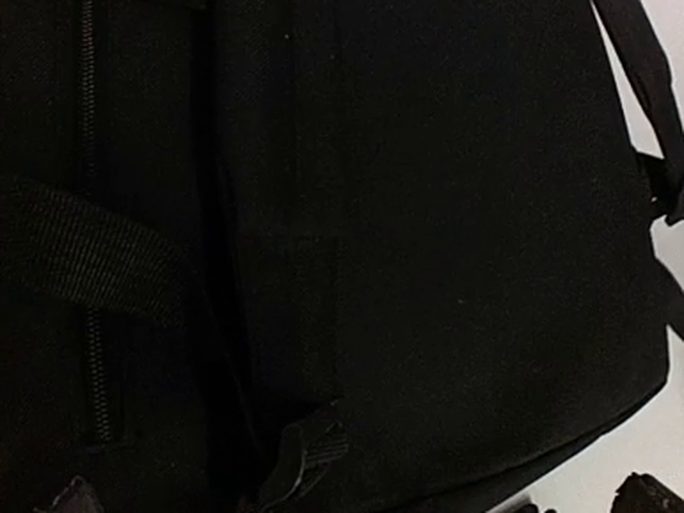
Can you tell if point (334, 276) is closer to the camera than point (89, 496)? no
Can you tell if point (455, 176) is closer to the camera than point (114, 339)? no
Is point (466, 485) more than 10 centimetres from where the picture was taken? yes
